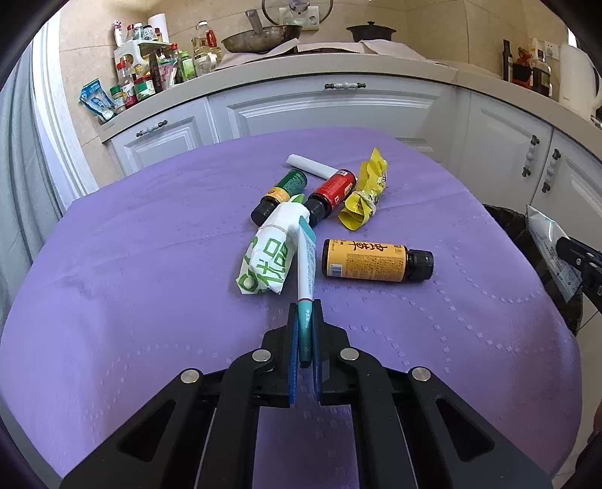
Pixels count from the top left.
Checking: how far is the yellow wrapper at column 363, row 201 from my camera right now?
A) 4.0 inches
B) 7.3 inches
B)
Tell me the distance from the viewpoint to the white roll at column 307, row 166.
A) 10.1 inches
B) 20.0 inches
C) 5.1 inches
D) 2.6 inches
A)
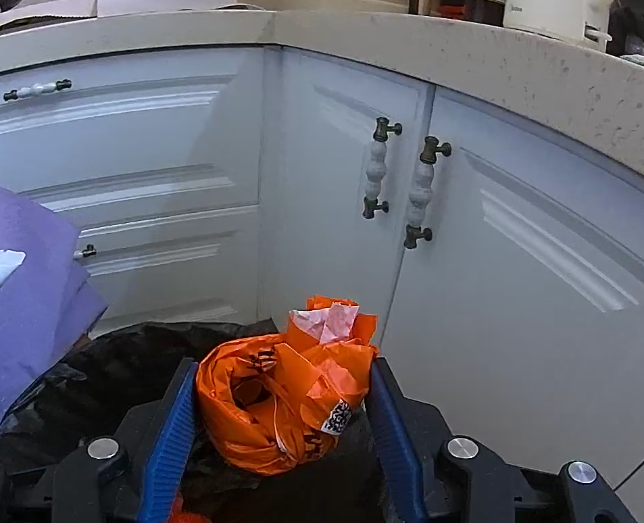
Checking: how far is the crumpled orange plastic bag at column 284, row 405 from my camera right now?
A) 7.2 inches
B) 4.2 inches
B)
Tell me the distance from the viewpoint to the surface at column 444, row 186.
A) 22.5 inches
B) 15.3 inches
B)
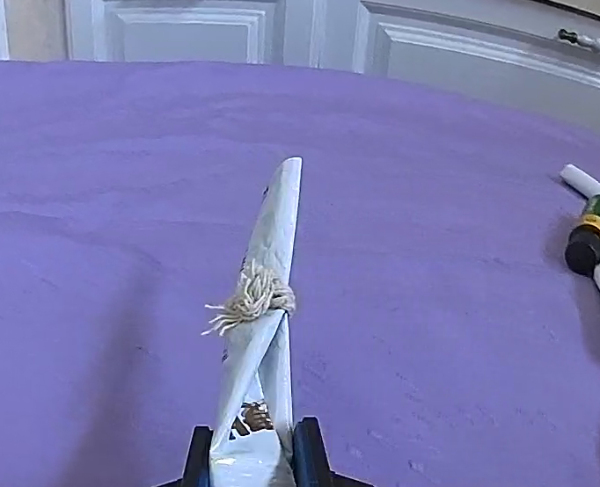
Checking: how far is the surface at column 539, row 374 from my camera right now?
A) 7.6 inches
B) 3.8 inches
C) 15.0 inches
A)
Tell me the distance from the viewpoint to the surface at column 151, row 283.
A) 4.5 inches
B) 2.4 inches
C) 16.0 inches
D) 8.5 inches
D)
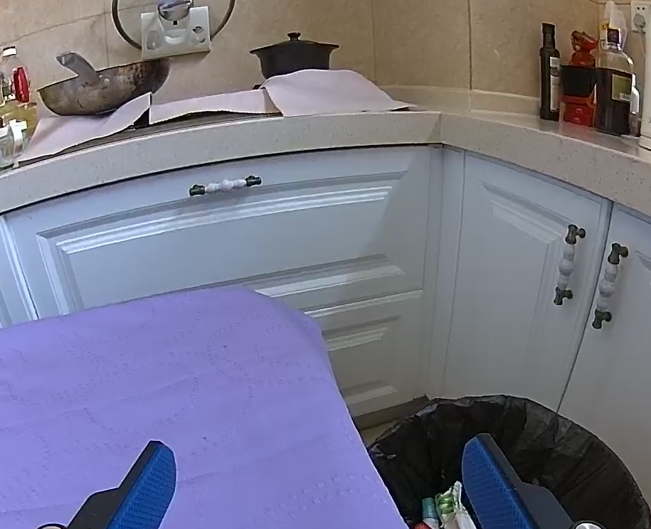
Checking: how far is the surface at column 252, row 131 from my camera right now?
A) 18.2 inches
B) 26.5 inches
B)
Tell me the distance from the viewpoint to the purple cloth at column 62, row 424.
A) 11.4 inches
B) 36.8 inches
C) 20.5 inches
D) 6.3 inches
A)
